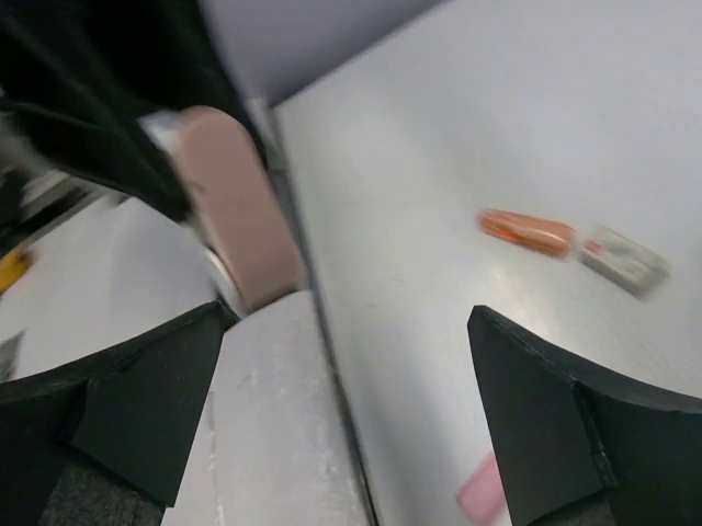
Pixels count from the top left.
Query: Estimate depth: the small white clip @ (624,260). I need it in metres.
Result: Roughly 0.334 m from the viewpoint.
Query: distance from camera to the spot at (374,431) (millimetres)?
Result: About 372 mm.
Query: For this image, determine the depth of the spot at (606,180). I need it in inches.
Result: The spot at (606,180) sits about 15.2 in away.
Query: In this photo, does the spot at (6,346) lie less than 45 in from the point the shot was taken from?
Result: Yes.
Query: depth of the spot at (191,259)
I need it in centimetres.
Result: Roughly 59.1 cm from the viewpoint.
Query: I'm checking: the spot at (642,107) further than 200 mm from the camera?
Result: Yes.
